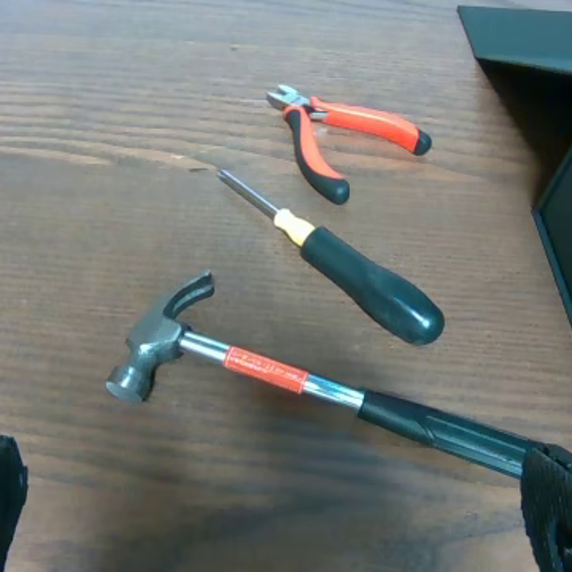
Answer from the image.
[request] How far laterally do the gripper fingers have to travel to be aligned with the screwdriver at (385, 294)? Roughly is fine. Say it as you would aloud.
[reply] Right: five centimetres.
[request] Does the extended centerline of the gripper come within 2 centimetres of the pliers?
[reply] No.
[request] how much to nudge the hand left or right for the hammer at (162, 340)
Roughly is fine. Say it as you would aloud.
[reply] Left: five centimetres.
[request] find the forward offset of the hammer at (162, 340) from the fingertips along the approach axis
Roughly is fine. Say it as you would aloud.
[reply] Eleven centimetres.
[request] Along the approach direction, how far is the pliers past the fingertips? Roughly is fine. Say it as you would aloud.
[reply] Twenty-seven centimetres.
